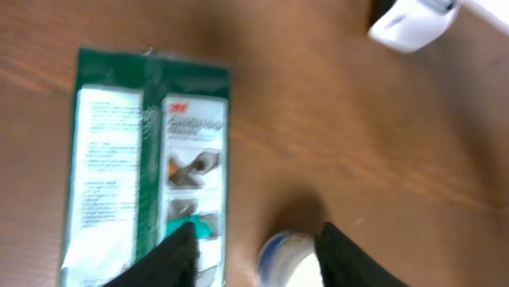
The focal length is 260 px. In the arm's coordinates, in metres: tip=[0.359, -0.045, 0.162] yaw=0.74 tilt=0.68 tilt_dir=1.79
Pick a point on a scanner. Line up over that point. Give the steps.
Scanner: at (413, 22)
Where the gripper would land: (192, 198)
Gap right in the picture: about 0.260 m
Gap up in the picture: about 0.214 m
Picture right, in the arm's axes = (cos(yaw), sin(yaw)) = (cos(0.74), sin(0.74)) = (0.738, 0.674)
Picture up, in the arm's axes = (-sin(yaw), cos(yaw)) = (-0.674, 0.738)
Move = gap right * picture right + gap up * picture up = 0.260 * (0.738, 0.674) + 0.214 * (-0.674, 0.738) = (0.048, 0.333) m
Target = tip + move = (0.359, -0.045) + (0.048, 0.333) = (0.407, 0.288) m
Length of the move = sqrt(0.048^2 + 0.333^2) = 0.336 m
Lined up before moving (within 0.02 m)? 0.336 >= 0.02, so no
